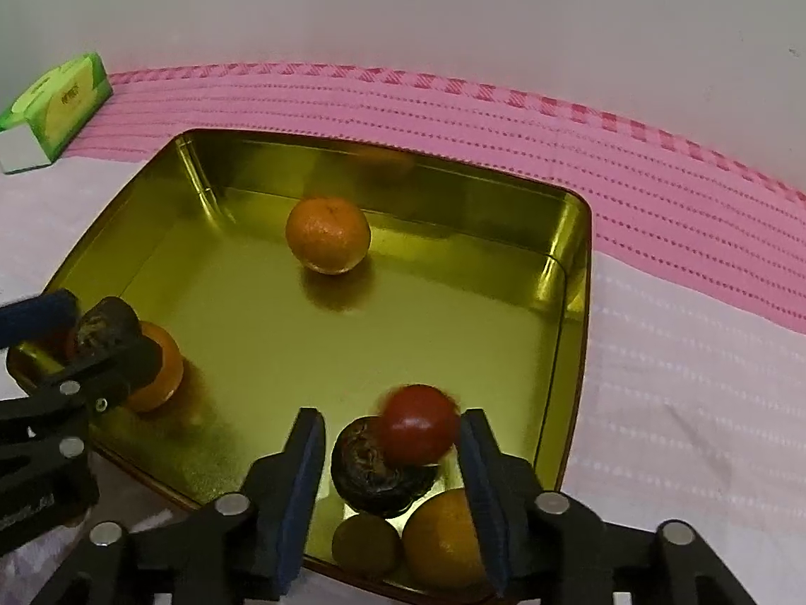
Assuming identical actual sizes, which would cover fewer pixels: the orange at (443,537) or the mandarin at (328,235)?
the mandarin
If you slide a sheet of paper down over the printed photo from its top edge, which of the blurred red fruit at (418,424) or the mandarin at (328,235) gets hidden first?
the mandarin
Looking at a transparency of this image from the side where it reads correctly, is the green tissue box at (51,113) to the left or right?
left
